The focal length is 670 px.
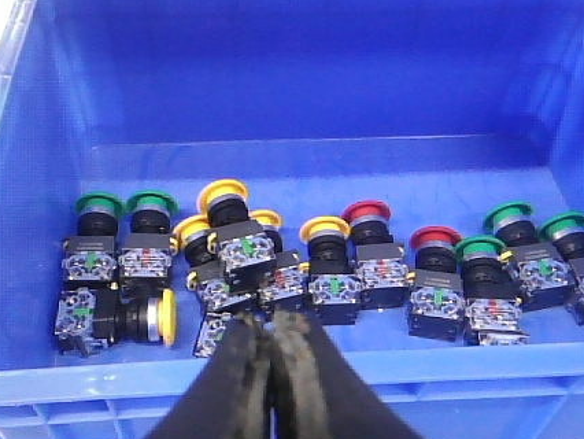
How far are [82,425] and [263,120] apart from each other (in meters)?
0.332

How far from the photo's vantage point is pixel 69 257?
1.509ft

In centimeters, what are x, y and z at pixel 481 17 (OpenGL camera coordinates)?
(14.3, 15.3, -51.6)

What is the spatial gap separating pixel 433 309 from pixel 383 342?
0.043 m

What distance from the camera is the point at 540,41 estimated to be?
540mm

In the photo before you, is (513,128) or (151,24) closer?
(151,24)

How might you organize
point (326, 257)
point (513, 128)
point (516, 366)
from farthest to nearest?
point (513, 128)
point (326, 257)
point (516, 366)

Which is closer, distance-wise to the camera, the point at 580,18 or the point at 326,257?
the point at 326,257

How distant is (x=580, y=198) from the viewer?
54.5 centimetres

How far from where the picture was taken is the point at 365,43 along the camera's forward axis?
1.712 feet

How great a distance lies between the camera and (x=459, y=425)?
13.28 inches

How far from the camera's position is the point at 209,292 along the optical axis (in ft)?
1.492

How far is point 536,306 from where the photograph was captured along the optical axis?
488 mm

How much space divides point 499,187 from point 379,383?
33.6 centimetres

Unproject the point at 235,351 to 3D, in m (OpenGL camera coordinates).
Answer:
(-0.008, -0.019, -0.096)

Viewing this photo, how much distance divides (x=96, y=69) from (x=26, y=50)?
0.326ft

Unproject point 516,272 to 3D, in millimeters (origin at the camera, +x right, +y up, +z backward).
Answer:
(159, -37, -488)

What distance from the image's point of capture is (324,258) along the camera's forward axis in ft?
1.576

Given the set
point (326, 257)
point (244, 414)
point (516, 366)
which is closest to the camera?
point (244, 414)

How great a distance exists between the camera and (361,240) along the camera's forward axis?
0.496 metres

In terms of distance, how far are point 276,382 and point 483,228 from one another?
0.451 meters

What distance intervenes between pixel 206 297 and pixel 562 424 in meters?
0.226

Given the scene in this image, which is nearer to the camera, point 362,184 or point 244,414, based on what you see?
point 244,414
